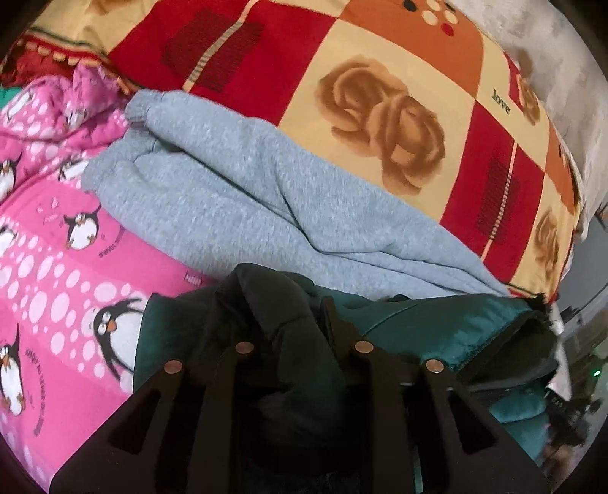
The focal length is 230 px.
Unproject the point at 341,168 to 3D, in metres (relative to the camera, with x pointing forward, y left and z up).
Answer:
(0.270, -0.048, 0.097)

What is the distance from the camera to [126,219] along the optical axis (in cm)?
14.6

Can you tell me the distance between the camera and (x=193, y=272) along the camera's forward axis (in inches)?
6.27

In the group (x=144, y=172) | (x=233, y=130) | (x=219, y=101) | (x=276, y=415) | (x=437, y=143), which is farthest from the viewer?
(x=437, y=143)

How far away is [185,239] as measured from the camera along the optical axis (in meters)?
0.160

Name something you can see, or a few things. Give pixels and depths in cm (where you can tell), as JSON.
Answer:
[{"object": "dark green padded jacket", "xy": [436, 319]}, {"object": "grey sweatshirt", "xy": [247, 198], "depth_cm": 22.2}, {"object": "pink penguin blanket", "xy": [57, 266]}, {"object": "checked blanket", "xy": [380, 113], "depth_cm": 27.0}]

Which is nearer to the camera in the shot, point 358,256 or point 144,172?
point 144,172

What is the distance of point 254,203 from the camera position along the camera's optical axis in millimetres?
222

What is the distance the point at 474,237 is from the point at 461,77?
0.285 m

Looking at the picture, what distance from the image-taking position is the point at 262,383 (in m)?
0.071

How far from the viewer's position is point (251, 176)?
215 mm

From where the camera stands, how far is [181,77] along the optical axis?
214 mm

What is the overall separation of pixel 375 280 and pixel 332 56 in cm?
30.8

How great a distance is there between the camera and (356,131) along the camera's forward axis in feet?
0.905

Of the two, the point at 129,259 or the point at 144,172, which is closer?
the point at 129,259

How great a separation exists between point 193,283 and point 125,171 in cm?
12.2

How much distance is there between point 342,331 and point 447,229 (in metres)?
0.316

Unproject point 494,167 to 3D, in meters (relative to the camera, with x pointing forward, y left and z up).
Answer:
(0.294, -0.346, 0.146)
